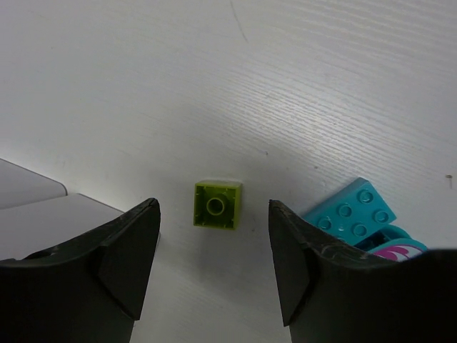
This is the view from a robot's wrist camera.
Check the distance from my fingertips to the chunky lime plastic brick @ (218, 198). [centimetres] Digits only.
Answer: 5.2
